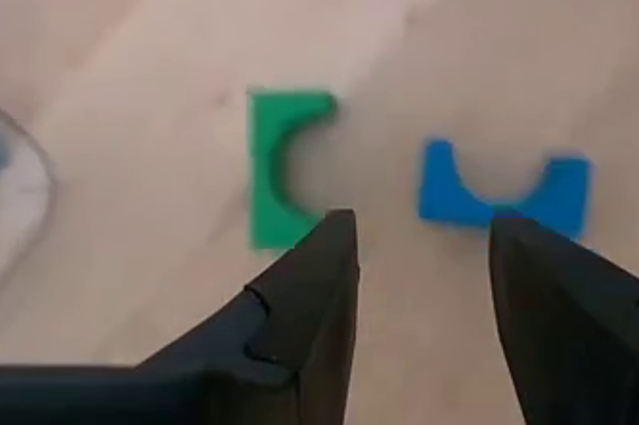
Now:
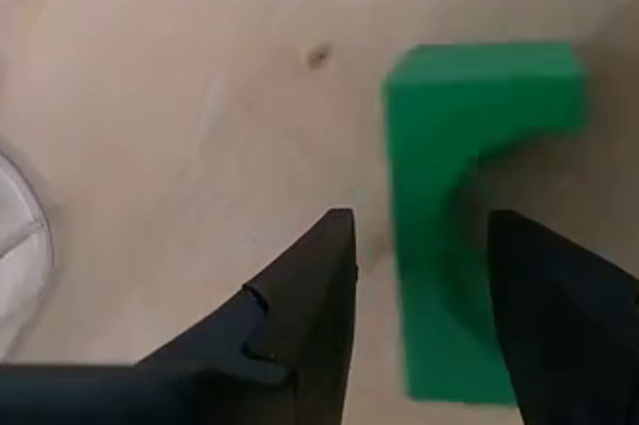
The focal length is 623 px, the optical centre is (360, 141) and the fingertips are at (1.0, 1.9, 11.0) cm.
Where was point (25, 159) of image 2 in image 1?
[48, 151]
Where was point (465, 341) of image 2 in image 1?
[278, 212]
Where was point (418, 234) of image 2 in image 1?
[261, 172]
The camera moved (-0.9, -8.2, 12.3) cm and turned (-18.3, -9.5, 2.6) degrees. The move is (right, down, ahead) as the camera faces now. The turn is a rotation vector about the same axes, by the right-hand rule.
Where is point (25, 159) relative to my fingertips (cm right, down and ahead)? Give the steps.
Same point in image 1: (48, 151)
Lens distortion: small
With the camera's turn undone = (48, 151) rotated by (18.3, 9.5, -2.6) degrees = (155, -36)
Disparity in y = -36 - 159 = -195 px
Pixels from centre = -36 - 141 = -177 px
Depth = (focal length * move down - pixels from centre * move ahead) / disparity = (623 * (-8.2) - (-177) * 12.3) / (-195) = (-5108.6 - (-2177.1)) / (-195) = -2931.5 / (-195) = 15.0 cm
Right of the camera = (x - centre x) * depth / focal length = (25 - 360) * 15.0 / 623 = -8.1 cm
Down from the camera = (y - centre y) * depth / focal length = (159 - 141) * 15.0 / 623 = 0.4 cm
Offset = (right, down, depth) - fingertips = (-8.1, 0.4, 15.0) - (1.0, 1.9, 11.0) = (-9.1, -1.5, 4.0) cm
Between the fingers? no
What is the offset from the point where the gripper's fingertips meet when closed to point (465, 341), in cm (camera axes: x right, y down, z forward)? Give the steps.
Same point in image 1: (278, 212)
Lens distortion: small
With the camera's turn undone = (278, 212) rotated by (18.3, 9.5, -2.6) degrees = (381, 12)
Disparity in y = 12 - 341 = -329 px
Pixels from centre = 12 - 141 = -129 px
Depth = (focal length * move down - pixels from centre * move ahead) / disparity = (623 * (-8.2) - (-129) * 12.3) / (-329) = (-5108.6 - (-1586.7)) / (-329) = -3521.9 / (-329) = 10.7 cm
Right of the camera = (x - centre x) * depth / focal length = (465 - 360) * 10.7 / 623 = 1.8 cm
Down from the camera = (y - centre y) * depth / focal length = (341 - 141) * 10.7 / 623 = 3.4 cm
Offset = (right, down, depth) - fingertips = (1.8, 3.4, 10.7) - (1.0, 1.9, 11.0) = (0.8, 1.5, -0.3) cm
Between the fingers? maybe
